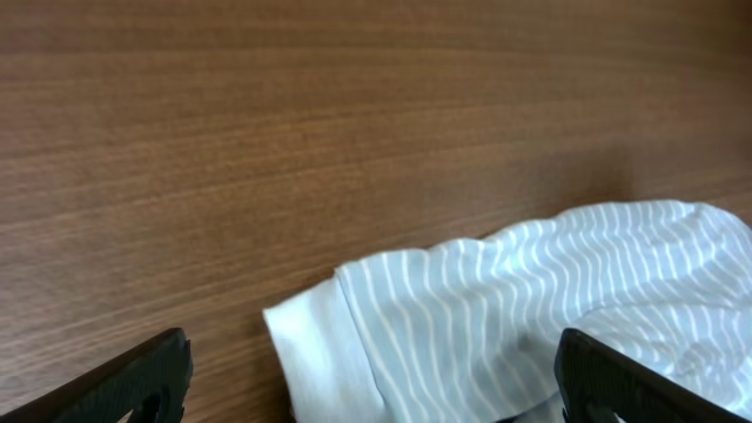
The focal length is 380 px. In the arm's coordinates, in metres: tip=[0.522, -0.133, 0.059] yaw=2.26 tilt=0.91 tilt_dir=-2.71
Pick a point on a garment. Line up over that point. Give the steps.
Garment: pixel (416, 341)
Going straight down, the gripper lands at: (323, 358)
Gap right in the image ~ 0.041 m
Gap up in the image ~ 0.008 m
Image right, in the arm's axes = (cos(yaw), sin(yaw)) = (cos(2.26), sin(2.26)) = (-0.636, 0.772)
Image up, in the arm's axes = (-sin(yaw), cos(yaw)) = (-0.772, -0.636)
Move = gap right * image right + gap up * image up = 0.041 * (-0.636, 0.772) + 0.008 * (-0.772, -0.636) = (-0.032, 0.027) m
New position = tip + move = (0.522, -0.133) + (-0.032, 0.027) = (0.490, -0.106) m
Length of the move = sqrt((-0.032)**2 + 0.027**2) = 0.042 m
Lined up to begin with (within 0.02 m)? 0.042 >= 0.02, so no
